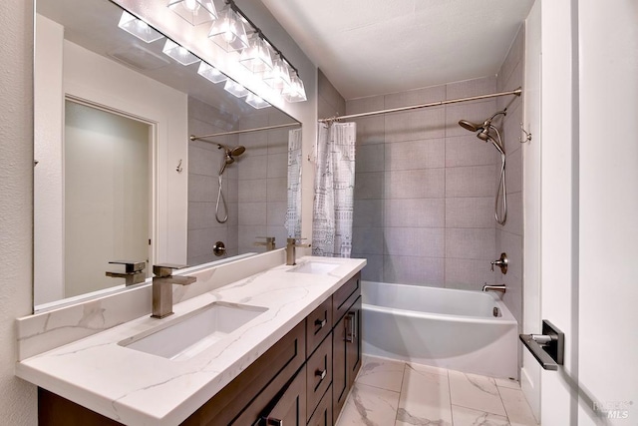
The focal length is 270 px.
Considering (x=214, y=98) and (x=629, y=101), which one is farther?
(x=214, y=98)

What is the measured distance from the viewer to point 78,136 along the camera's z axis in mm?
859

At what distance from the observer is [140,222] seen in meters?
1.05

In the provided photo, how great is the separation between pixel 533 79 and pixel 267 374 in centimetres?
221

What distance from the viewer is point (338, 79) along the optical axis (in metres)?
2.69

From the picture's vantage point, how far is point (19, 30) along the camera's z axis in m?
0.69

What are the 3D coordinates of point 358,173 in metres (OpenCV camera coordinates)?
(0.46, -0.46, 3.16)

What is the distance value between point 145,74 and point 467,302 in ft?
9.73

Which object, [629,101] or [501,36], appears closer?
[629,101]

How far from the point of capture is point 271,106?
1798 mm

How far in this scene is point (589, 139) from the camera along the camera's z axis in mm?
467

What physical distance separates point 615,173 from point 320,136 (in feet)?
7.09

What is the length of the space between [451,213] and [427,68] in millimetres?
1400

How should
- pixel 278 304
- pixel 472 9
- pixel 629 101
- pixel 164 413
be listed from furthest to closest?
pixel 472 9
pixel 278 304
pixel 164 413
pixel 629 101

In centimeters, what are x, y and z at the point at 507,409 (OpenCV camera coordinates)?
(118, 123, 170)

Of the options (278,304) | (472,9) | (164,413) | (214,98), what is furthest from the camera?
(472,9)

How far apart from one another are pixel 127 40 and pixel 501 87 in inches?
111

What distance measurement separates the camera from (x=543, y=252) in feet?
2.13

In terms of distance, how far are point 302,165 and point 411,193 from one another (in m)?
1.35

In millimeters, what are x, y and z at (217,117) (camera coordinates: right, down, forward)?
(-529, -500, 1423)

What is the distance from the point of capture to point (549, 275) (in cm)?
61

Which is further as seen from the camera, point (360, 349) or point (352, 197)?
point (352, 197)

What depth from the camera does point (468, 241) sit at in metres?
2.70
